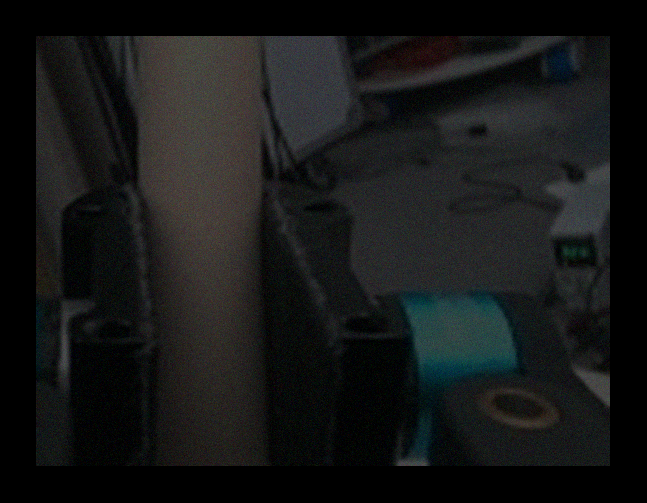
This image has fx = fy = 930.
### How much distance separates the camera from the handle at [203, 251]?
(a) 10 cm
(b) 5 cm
a

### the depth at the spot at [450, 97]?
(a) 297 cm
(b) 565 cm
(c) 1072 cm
a

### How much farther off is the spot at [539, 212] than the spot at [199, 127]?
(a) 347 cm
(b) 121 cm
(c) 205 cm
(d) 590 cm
c

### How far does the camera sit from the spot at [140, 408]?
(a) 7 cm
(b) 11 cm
a

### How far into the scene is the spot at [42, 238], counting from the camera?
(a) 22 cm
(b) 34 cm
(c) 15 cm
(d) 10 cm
a

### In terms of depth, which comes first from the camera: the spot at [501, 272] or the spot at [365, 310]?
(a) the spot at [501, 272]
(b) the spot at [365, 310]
b

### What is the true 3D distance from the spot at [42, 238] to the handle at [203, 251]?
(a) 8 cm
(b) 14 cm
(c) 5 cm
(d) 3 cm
b

